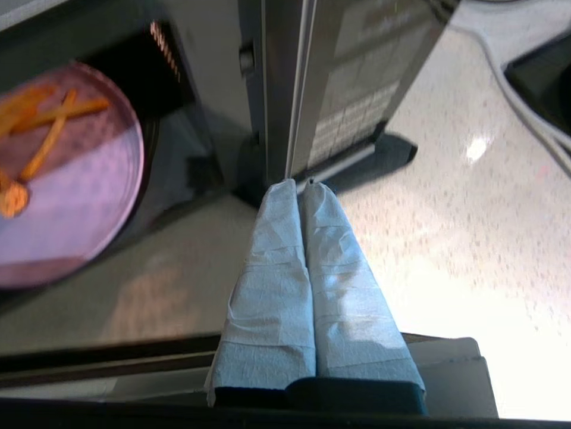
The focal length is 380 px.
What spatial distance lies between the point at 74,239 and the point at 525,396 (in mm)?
424

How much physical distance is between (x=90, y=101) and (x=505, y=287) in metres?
0.42

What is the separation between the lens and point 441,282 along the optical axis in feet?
1.21

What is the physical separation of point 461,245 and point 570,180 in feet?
0.45

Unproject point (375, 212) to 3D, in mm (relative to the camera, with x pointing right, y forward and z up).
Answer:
(88, 384, 2)

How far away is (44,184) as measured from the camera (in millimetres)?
312

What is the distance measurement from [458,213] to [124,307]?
0.34 meters

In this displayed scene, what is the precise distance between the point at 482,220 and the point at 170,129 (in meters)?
0.31

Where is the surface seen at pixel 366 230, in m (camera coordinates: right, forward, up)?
(0.079, 0.380, -0.016)

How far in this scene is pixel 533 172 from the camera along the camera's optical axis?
15.70 inches

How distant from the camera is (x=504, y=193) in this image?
0.39 m

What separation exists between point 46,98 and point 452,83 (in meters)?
0.40

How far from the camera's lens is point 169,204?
1.128 feet

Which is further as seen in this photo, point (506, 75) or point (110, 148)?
point (506, 75)

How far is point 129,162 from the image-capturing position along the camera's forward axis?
318mm

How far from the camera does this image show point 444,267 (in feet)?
1.23

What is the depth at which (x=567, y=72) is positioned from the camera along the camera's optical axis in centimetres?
41.6

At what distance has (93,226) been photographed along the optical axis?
0.30 meters

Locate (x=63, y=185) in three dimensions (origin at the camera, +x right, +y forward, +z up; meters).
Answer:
(-0.190, 0.312, 0.025)

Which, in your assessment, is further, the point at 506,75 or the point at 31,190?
the point at 506,75

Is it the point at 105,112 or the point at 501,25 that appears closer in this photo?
the point at 105,112
